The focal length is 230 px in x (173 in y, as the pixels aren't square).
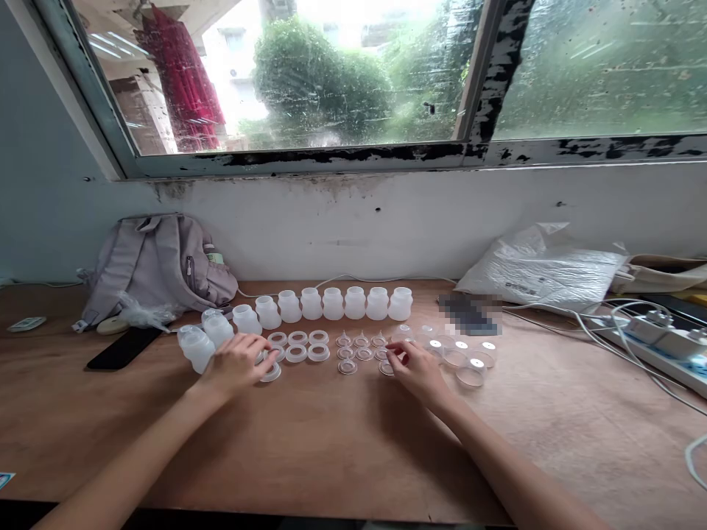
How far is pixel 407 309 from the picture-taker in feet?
1.853

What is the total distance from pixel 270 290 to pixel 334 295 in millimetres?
321

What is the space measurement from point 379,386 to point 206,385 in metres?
0.274

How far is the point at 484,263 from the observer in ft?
2.261

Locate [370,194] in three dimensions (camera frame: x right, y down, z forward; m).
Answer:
(0.043, -0.243, 0.620)

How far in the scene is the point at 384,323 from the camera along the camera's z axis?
566mm

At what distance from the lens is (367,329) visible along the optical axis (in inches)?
21.20

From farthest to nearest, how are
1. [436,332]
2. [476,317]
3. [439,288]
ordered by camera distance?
1. [439,288]
2. [476,317]
3. [436,332]

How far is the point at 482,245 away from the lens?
0.726 metres

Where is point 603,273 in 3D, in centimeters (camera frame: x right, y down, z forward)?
(57.8, 2.5, 62.7)

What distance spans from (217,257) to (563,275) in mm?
909

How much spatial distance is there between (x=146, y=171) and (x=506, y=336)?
104.5 centimetres

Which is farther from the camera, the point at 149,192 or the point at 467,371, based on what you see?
the point at 149,192

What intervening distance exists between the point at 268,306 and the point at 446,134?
27.29 inches

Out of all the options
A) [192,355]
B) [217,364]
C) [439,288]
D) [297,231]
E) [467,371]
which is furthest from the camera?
[439,288]

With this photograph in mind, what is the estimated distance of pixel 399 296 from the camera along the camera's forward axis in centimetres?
53.9

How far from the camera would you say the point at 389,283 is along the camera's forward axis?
2.543ft

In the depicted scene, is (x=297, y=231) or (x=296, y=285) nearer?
(x=297, y=231)

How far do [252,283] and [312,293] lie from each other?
1.139 ft

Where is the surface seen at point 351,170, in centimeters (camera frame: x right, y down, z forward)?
(-0.8, -33.1, 62.5)

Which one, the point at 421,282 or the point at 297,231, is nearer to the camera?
the point at 297,231

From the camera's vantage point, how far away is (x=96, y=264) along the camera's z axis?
549mm

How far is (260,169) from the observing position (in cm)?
60.3
